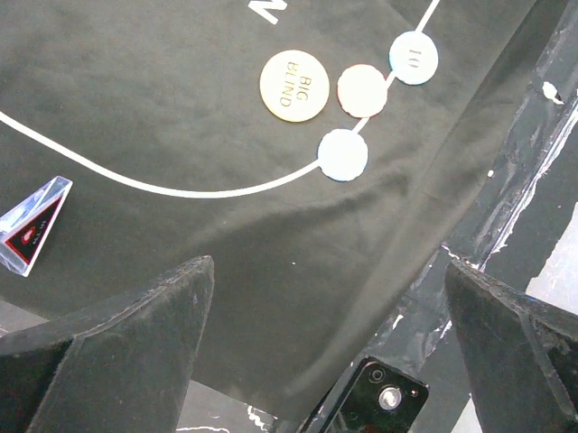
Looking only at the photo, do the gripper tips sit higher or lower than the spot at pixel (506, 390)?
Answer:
higher
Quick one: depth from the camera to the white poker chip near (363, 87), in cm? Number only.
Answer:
29.8
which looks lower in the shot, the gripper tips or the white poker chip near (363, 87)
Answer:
the gripper tips
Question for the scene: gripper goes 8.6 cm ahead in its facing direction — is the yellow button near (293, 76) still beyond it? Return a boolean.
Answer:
true
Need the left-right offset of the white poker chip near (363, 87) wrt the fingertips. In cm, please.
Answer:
right: 2.5
